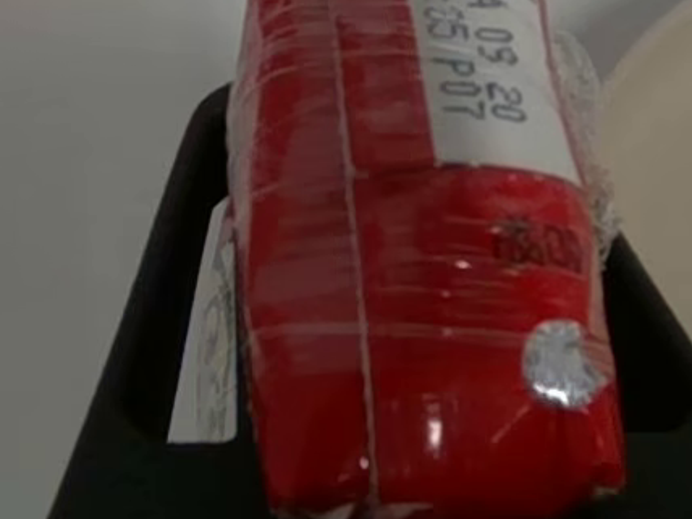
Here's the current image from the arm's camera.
- Where along the depth axis is pixel x=194, y=39, counting from the camera?
- around 26.3 cm
- From where this photo was taken, how far away is pixel x=605, y=52?
- around 26.7 cm
- Distance of pixel x=23, y=270 from camera < 10 cm? Write 1 for yes and 0 for no.
- 0
- What distance separates pixel x=41, y=92 from the camera?
- around 25.5 cm
- For my depth test, please say which of pixel x=8, y=492 and pixel x=613, y=28 is the farther object.
- pixel x=613, y=28
- Say the depth of pixel x=15, y=516.
- around 21.7 cm
